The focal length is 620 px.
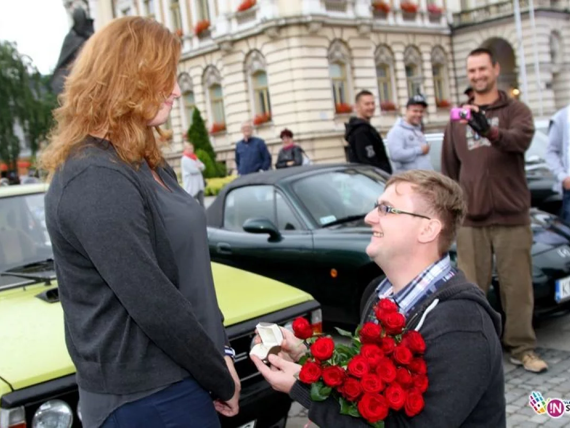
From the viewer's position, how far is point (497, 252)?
457 cm

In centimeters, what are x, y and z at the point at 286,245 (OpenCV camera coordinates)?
(1, 28, 546)

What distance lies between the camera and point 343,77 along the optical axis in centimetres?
3084

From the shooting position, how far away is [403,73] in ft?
109

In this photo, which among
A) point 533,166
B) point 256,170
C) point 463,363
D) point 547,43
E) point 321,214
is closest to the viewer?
point 463,363

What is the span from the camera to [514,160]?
15.0 ft

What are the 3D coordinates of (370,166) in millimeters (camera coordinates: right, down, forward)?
(869, -481, 6310)

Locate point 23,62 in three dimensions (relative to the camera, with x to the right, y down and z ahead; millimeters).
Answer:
(-16256, -9375, 38645)

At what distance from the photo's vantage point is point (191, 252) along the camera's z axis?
2008 millimetres

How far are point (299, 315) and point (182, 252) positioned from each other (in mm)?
1581

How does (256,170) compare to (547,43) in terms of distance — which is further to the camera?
(547,43)

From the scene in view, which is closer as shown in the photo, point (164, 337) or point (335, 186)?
point (164, 337)

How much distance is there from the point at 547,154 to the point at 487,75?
218 cm

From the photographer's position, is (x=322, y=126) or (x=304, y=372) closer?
(x=304, y=372)

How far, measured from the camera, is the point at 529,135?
176 inches

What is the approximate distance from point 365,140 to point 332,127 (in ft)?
71.9

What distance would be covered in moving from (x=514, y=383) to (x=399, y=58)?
101 feet

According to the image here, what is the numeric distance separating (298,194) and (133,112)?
3.78 metres

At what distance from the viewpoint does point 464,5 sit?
127ft

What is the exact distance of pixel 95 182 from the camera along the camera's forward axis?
1.78 meters

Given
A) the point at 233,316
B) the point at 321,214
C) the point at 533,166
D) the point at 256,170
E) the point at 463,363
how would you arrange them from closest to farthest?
the point at 463,363 → the point at 233,316 → the point at 321,214 → the point at 533,166 → the point at 256,170

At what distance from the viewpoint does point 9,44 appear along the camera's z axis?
38373mm

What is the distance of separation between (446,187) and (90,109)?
3.71 ft
